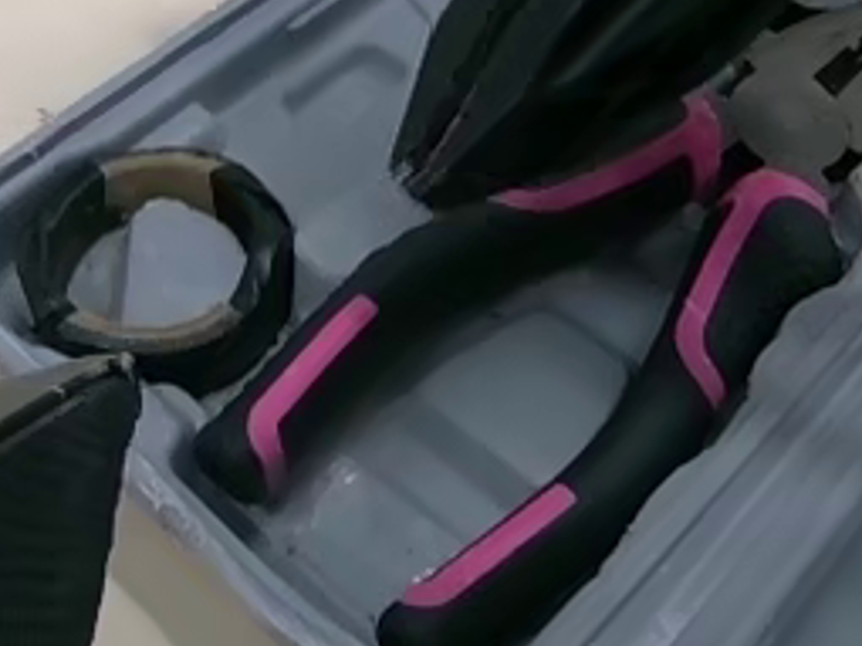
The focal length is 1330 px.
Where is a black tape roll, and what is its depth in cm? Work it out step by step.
Location: (221, 346)
Opposite edges: (39, 220), (289, 304)
Size in pixels = sqrt((289 - 39)^2 + (304 - 220)^2) = 264 px
True size: about 4.4 cm
Depth = focal length * true size / size in pixels = 1330 * 4.4 / 264 = 22.2 cm
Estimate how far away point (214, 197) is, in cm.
22.3
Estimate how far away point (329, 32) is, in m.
0.25
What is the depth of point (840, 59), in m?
0.24
